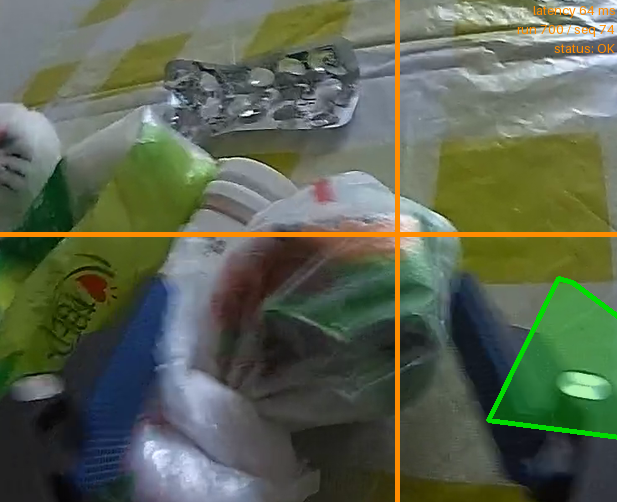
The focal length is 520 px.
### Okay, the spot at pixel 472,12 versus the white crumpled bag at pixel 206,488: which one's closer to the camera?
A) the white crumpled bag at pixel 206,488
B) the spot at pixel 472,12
A) the white crumpled bag at pixel 206,488

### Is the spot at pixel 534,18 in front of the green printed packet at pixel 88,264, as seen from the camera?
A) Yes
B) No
B) No

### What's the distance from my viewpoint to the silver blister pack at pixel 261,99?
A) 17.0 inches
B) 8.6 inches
B) 8.6 inches

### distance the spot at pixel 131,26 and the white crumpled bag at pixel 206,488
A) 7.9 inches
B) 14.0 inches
B) 14.0 inches

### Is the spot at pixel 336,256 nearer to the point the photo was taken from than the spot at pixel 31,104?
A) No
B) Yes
B) Yes

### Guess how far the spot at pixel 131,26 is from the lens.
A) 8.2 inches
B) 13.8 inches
B) 13.8 inches

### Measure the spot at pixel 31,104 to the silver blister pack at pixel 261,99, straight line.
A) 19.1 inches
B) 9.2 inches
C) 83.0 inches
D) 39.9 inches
B) 9.2 inches

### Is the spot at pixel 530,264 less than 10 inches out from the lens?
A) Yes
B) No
A) Yes

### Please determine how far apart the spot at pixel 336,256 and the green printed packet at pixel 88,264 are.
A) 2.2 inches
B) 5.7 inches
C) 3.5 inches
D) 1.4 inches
C) 3.5 inches

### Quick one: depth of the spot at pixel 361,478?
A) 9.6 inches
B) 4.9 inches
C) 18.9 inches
B) 4.9 inches

